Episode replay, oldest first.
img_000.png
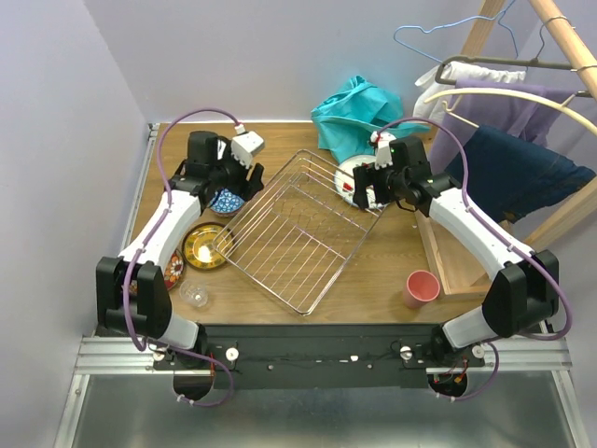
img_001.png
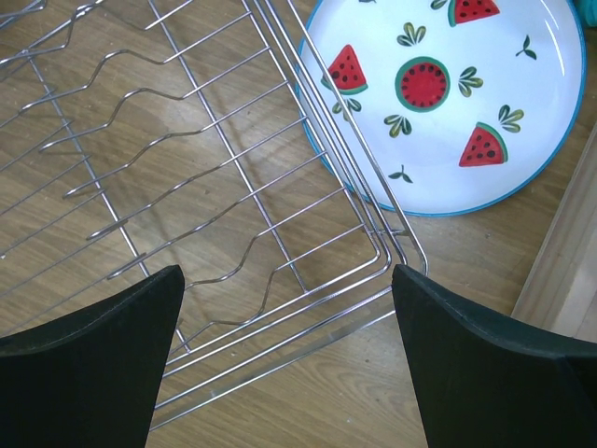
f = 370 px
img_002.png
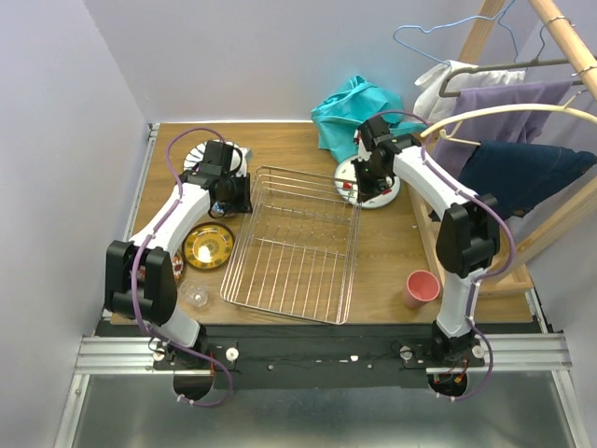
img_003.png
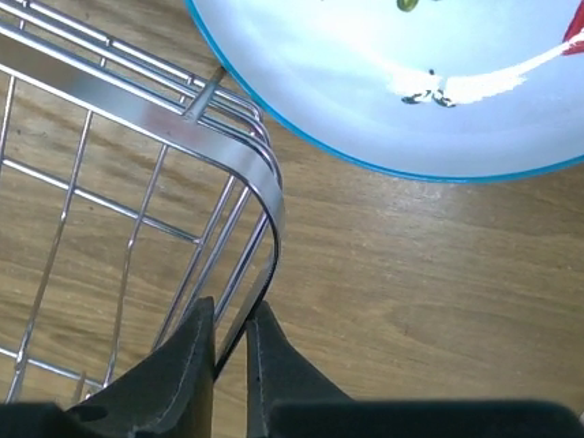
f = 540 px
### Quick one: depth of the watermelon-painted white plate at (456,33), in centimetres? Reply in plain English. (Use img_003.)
That's 19.2 cm.

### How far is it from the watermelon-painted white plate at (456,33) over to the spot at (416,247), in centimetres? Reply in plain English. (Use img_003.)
9.1 cm or so.

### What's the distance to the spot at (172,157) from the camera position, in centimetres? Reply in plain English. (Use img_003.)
Somewhere near 22.8 cm.

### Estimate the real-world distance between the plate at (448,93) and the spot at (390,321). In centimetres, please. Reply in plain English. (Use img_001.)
Around 18.7 cm.

